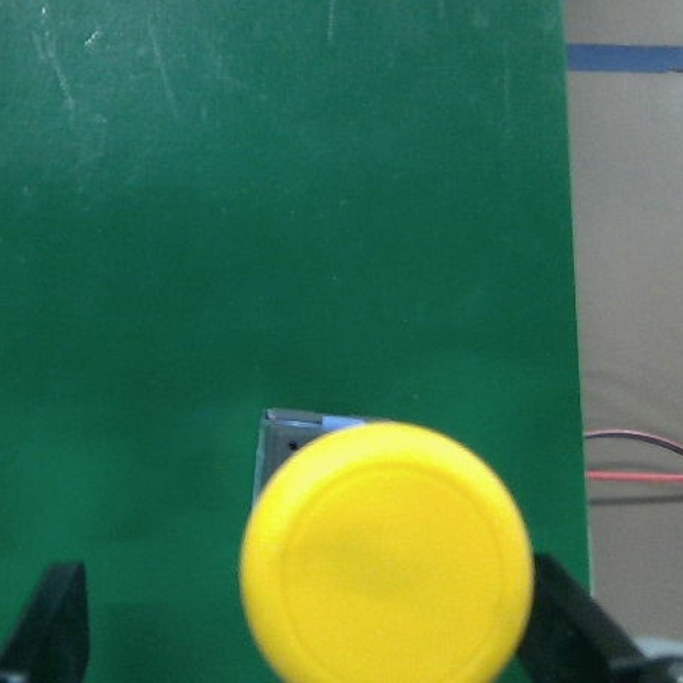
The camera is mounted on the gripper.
Measured from the fingertips in the gripper frame, the yellow button lies 1.4 centimetres right, 1.8 centimetres up and 3.2 centimetres back.
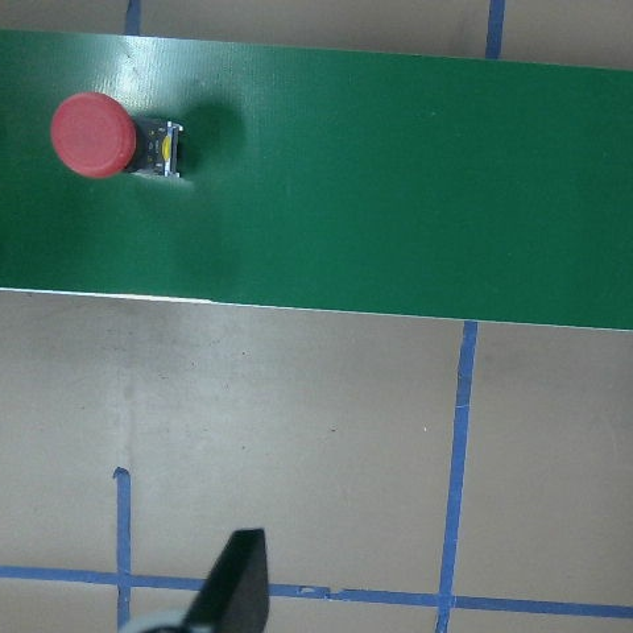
Measured from the fingertips in the gripper frame, the red cap lies 15.8 centimetres left, 12.9 centimetres up and 13.8 centimetres forward.
